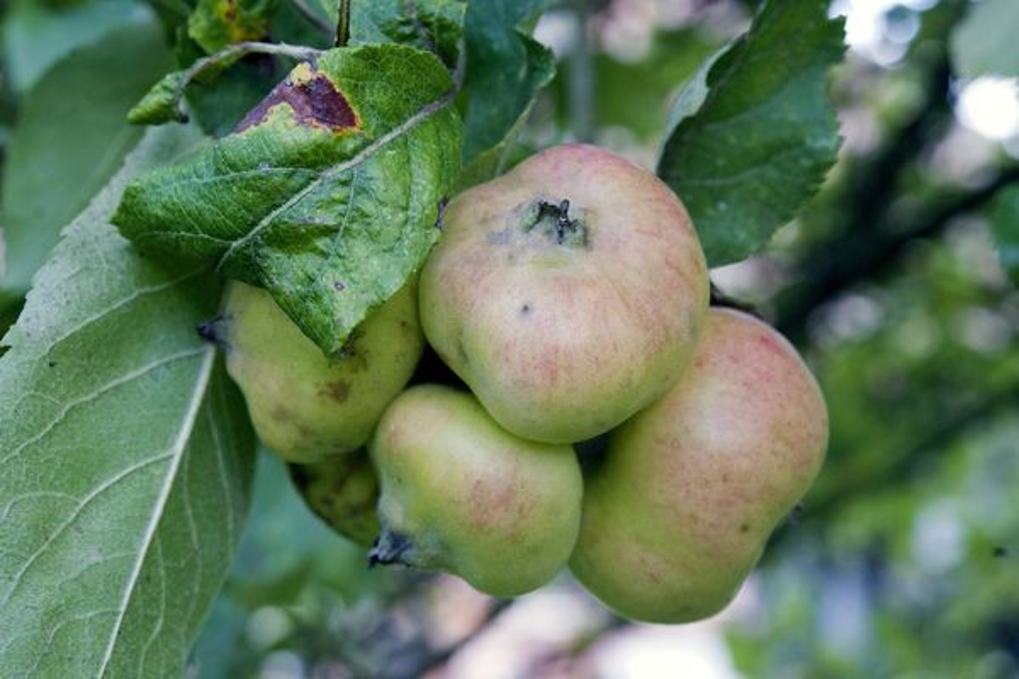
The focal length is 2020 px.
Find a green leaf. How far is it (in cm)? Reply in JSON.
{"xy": [315, 187], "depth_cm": 35.3}
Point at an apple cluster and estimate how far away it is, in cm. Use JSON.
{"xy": [539, 389], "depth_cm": 34.8}
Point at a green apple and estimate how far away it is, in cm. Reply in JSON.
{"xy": [703, 476], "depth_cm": 37.5}
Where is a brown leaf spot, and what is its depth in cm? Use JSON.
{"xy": [306, 102], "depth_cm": 35.4}
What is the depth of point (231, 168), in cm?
35.4
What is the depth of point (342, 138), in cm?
35.5
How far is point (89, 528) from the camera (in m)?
0.381
